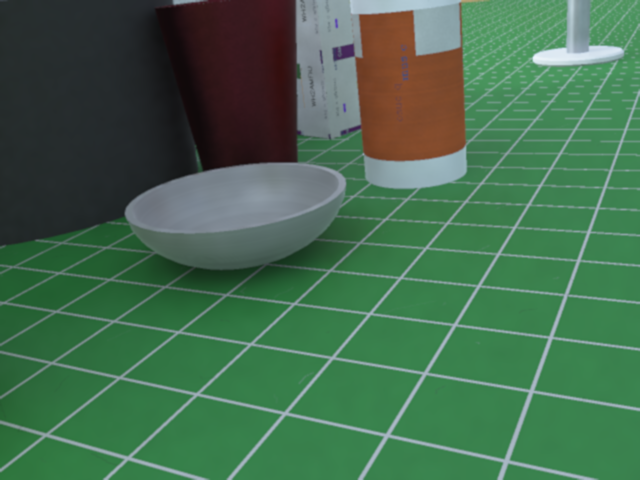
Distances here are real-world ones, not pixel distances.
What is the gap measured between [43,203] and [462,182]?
0.216 metres

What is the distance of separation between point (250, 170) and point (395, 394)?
176mm

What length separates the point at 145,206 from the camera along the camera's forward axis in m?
0.308

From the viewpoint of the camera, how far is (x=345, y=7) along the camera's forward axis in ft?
1.563

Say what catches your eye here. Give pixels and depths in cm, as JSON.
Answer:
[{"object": "cup", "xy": [236, 78], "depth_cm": 35.4}]

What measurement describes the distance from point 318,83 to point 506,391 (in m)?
0.335

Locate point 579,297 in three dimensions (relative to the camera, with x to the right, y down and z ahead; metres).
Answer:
(0.088, 0.019, 0.232)

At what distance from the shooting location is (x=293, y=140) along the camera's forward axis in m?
0.390

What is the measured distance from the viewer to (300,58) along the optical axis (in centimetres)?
48.7

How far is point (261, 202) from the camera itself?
337 millimetres

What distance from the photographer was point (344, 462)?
0.167m

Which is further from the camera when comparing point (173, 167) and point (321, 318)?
point (173, 167)

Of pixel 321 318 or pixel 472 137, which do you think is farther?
pixel 472 137

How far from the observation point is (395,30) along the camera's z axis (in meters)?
0.337

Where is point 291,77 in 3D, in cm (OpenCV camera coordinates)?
(-1.6, -8.9, 37.5)

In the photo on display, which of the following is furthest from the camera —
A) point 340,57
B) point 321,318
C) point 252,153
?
point 340,57

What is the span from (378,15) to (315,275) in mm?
143

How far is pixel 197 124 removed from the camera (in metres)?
0.375
